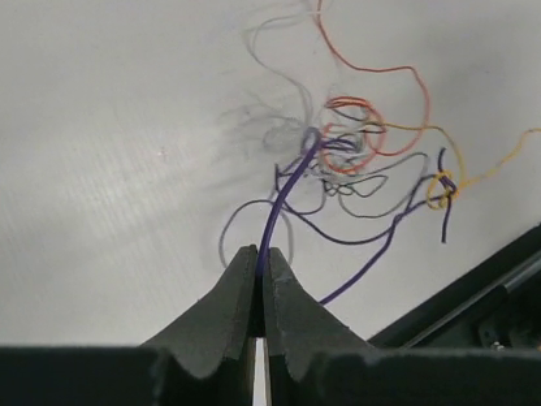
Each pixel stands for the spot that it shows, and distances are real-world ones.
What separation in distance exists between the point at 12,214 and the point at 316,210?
23.9 centimetres

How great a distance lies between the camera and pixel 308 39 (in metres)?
0.443

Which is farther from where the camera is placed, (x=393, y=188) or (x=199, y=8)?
(x=393, y=188)

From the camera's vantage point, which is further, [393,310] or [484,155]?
[484,155]

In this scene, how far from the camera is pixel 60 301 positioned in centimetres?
35.4

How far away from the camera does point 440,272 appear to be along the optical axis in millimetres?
511

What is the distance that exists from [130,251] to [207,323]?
0.991 feet

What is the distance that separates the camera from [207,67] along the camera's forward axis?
40.2 centimetres

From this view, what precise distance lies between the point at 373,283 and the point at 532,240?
228 millimetres

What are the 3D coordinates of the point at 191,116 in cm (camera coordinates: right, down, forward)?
(-6.1, -6.7, 39.7)

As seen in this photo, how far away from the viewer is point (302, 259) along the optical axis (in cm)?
44.1

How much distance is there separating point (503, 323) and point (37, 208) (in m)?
0.469

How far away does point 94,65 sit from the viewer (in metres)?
0.364

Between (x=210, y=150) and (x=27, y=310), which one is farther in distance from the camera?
(x=210, y=150)

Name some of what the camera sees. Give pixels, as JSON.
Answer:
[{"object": "purple wire", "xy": [281, 197]}]

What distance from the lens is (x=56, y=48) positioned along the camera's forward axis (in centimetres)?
35.3

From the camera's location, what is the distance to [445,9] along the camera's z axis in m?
0.514

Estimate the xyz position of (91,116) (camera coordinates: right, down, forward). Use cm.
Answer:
(-12.8, -6.2, 36.3)
